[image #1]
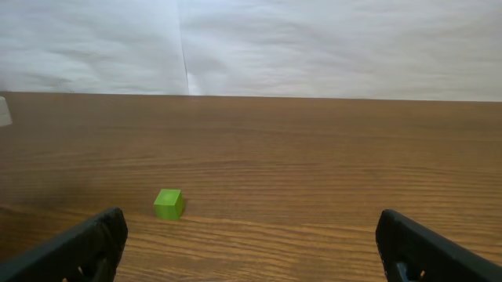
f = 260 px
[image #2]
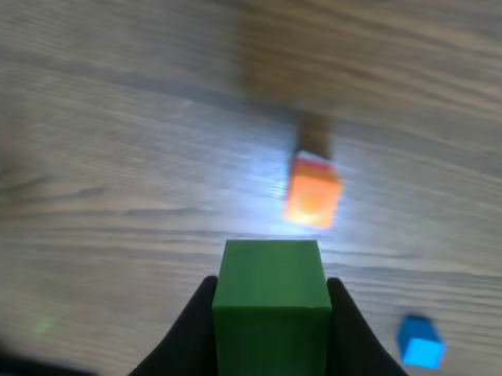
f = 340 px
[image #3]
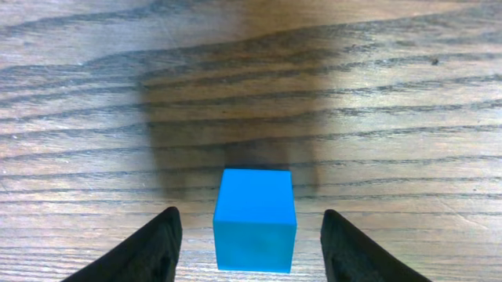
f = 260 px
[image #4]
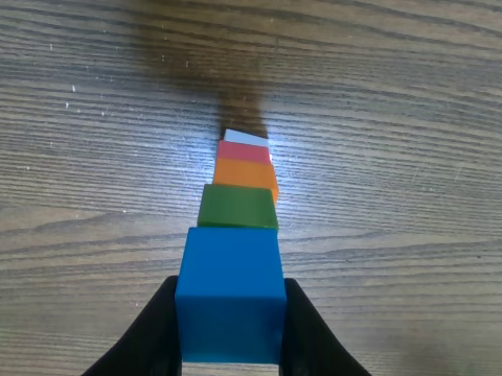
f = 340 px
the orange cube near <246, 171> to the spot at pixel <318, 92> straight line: 7.9cm
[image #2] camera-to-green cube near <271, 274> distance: 8.6cm
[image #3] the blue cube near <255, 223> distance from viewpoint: 7.8cm
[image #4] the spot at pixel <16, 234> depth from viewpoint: 22.4cm
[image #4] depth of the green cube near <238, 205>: 11.2cm
